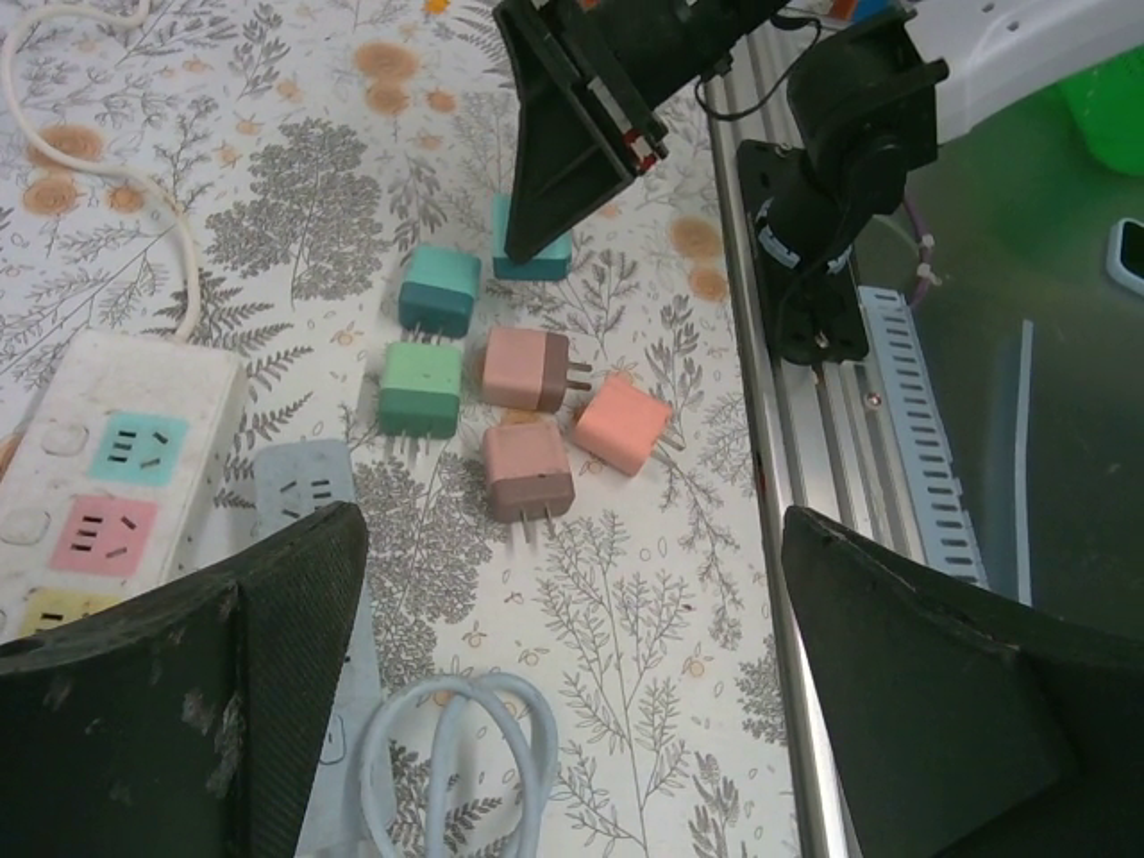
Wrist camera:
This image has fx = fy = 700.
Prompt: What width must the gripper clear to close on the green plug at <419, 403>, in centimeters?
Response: roughly 3.9 cm

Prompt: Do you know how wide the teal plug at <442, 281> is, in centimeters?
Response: roughly 4.1 cm

